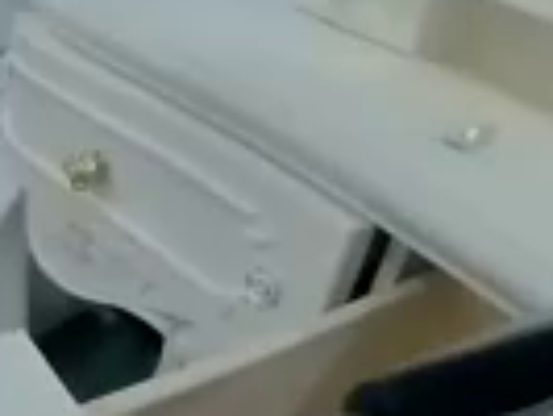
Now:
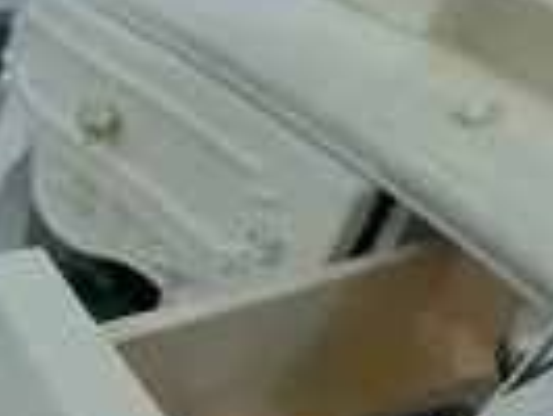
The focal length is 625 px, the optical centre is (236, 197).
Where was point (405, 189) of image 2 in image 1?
[400, 225]
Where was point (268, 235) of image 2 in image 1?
[264, 278]
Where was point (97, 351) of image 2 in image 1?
out of view
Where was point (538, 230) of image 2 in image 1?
[541, 263]
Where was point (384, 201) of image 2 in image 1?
[380, 238]
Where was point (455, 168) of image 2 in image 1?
[449, 198]
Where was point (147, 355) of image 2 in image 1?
out of view
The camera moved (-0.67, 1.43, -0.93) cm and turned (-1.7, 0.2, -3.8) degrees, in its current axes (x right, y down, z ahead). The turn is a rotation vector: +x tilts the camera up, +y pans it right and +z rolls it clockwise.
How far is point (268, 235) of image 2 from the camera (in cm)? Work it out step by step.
Same point in image 1: (264, 278)
Lens distortion: small
Corrected for the turn = (264, 278) rotated by (1.7, -0.2, 3.8) degrees = (257, 261)
Disparity in y = 261 − 235 = 26 px
Pixels from centre = 261 − 197 = 64 px
Depth = (focal length × move down − pixels from centre × move ahead) / disparity = (625 × 1.43 − 64 × (-0.93)) / 26 = (893.75 − (-59.52)) / 26 = 953.27 / 26 = 36.7 cm
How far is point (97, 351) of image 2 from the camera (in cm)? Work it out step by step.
Same point in image 1: out of view, so can't triangulate
Depth by eye ≈ 16.4 cm
